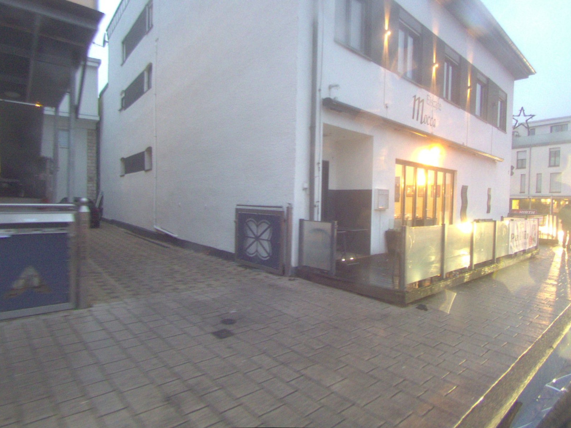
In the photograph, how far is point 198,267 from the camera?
7.50m

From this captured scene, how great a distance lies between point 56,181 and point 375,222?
20.9m

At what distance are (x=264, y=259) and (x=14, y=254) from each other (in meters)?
4.23

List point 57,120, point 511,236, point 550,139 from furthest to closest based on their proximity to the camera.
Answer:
point 550,139 > point 57,120 > point 511,236

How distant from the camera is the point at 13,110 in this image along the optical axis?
9.44 m

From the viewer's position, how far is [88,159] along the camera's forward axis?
73.5ft

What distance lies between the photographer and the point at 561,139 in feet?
149

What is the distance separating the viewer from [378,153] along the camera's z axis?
28.3ft

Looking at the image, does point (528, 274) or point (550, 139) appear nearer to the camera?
point (528, 274)

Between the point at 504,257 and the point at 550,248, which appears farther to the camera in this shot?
the point at 550,248

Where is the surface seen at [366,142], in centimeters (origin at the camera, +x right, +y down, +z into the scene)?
(195, -166, 865)

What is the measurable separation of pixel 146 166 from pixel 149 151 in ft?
1.89

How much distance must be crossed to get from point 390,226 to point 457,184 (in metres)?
4.85

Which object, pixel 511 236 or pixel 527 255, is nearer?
pixel 511 236

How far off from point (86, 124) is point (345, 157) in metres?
19.7

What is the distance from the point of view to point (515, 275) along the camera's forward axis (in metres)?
7.70

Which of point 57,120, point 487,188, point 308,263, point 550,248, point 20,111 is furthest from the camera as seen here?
point 57,120

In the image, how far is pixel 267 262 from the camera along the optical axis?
23.6ft

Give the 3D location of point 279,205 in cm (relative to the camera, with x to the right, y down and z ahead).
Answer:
(-12, -15, 691)

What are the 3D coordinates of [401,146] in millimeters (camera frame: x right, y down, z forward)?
(3025, -1716, 9380)

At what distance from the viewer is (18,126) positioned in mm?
9893

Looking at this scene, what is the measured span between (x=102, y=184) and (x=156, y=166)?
11024mm

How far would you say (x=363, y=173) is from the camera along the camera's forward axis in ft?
28.6
